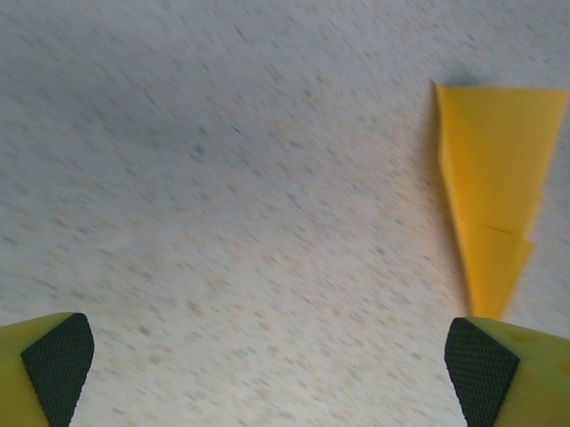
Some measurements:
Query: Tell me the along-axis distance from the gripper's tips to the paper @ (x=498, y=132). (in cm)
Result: 19 centimeters
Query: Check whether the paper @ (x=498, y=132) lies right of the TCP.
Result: Yes
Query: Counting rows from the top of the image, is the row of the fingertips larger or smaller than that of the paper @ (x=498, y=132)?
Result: Larger
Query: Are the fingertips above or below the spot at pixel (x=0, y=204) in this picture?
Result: Below
